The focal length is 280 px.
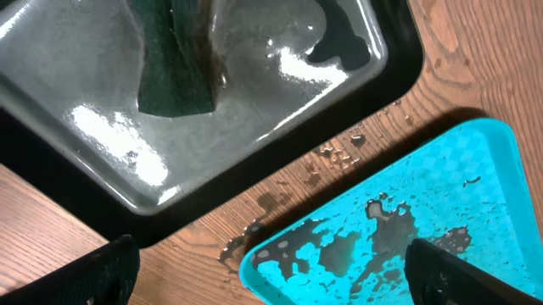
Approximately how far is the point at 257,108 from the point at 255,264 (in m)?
0.180

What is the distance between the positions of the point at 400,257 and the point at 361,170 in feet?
0.466

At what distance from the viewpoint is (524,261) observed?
1.178 feet

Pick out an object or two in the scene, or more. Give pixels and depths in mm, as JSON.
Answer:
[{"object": "wet black tray", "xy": [225, 119], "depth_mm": 220}, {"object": "green sponge", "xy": [174, 72], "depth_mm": 171}]

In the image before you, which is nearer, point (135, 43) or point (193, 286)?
point (135, 43)

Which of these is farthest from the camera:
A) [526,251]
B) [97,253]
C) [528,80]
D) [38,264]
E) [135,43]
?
[526,251]

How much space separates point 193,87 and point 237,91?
4.0 centimetres

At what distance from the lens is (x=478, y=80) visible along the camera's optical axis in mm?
236

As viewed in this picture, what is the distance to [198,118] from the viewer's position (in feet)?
0.712

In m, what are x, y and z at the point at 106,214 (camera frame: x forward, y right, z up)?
(0.226, -0.137, -0.051)

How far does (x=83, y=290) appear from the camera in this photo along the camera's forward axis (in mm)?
68

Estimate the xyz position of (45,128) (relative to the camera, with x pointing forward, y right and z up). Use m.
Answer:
(0.205, -0.171, 0.019)

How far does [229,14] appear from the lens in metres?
0.186

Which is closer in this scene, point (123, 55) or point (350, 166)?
point (123, 55)

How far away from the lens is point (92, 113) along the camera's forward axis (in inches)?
8.09

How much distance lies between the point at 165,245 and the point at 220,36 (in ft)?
0.688

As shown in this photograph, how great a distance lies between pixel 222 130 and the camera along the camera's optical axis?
22.4cm

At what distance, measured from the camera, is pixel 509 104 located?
25.1cm
